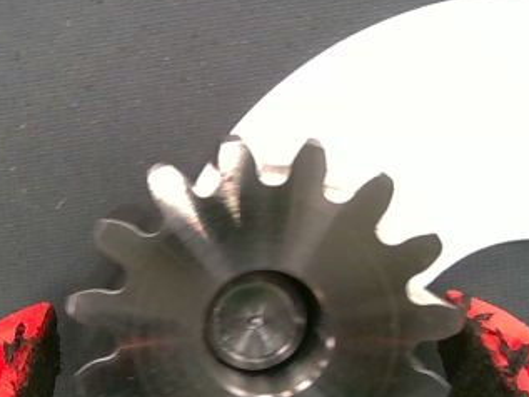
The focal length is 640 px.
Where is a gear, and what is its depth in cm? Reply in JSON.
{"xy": [266, 322], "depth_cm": 8.3}
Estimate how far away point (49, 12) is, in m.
0.118
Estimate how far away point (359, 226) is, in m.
0.080
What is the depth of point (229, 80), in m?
0.118
